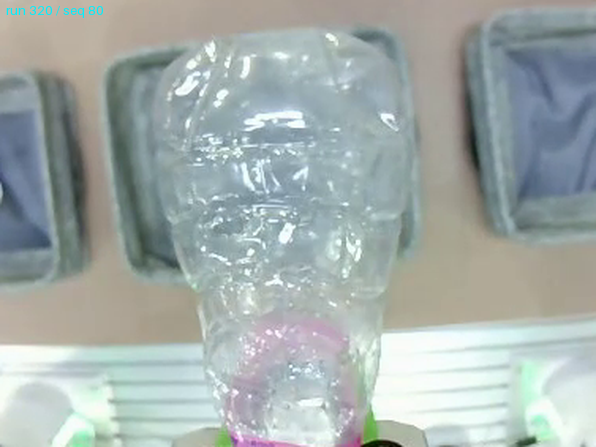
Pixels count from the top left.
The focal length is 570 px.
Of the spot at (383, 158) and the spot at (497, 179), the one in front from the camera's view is the spot at (383, 158).
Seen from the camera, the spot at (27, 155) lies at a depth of 0.605 m.
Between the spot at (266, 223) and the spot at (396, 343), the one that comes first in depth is the spot at (266, 223).
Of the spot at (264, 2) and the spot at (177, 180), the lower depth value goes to the spot at (177, 180).
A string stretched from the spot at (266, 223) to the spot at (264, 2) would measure 0.522 m.
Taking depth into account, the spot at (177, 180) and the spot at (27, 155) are 0.570 m apart.
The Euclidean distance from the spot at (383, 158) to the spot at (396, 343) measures 0.677 m.
